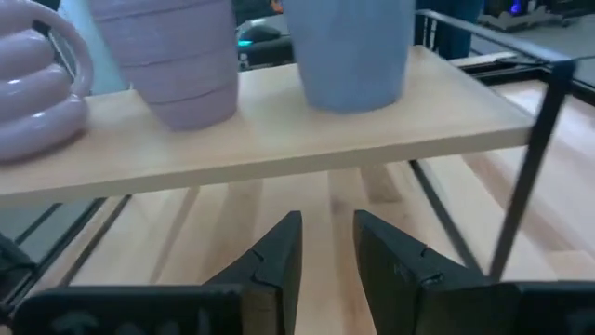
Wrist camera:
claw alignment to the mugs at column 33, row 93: 7.8 inches to the left / 1.3 inches up
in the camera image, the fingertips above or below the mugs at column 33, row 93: below
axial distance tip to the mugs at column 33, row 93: 4.8 inches
